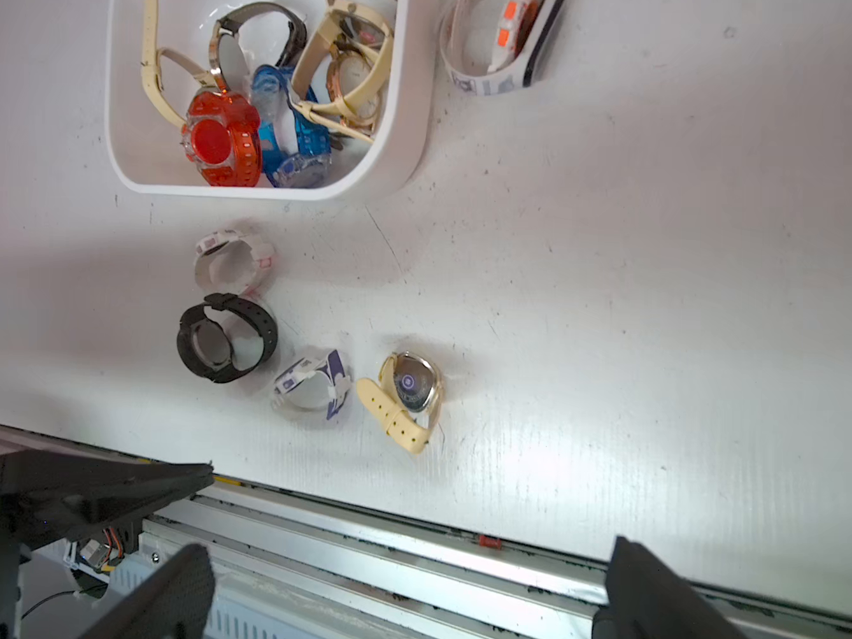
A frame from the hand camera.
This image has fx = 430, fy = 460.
1. Is the target, the white-and-red watch near (235, 260), left or right of where the fingers are?
Looks like left.
2. Distance from the jaw tips to the white-and-red watch near (235, 260) along the approach axis?
273mm in the pointing direction.
3. How much left-right adjustment before the fingers are lined up with the white-and-orange watch near (500, 41)?
From here, 41mm to the right.
4. What distance along the pointing axis separates the jaws from the white-and-orange watch near (500, 41)?
The white-and-orange watch near (500, 41): 209mm.
5. In gripper-forward terms, how far away is the black watch near (225, 343) from the tips?
The black watch near (225, 343): 244mm.
6. Relative to where the hand is now, is the black watch near (225, 343) left or right?
Confirmed: left.
7. What is the up/down distance the TCP must travel in the tool frame to align with the white-and-orange watch near (500, 41)?
Shift 112mm up to line up.
